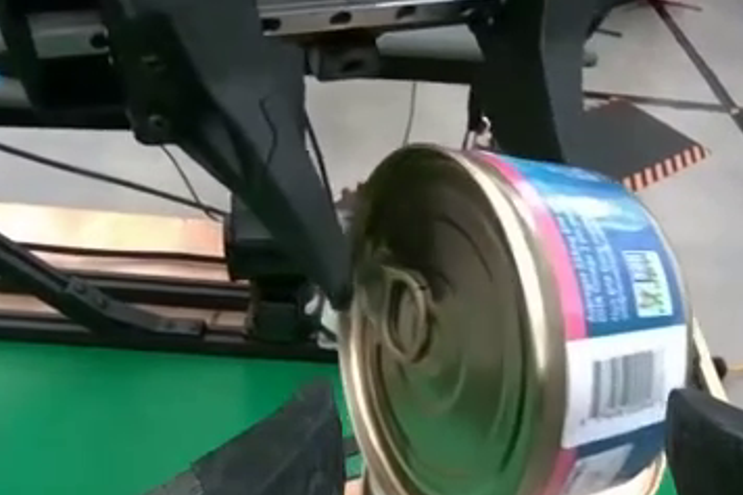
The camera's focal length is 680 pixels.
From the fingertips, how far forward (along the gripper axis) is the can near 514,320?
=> ~0.014 m
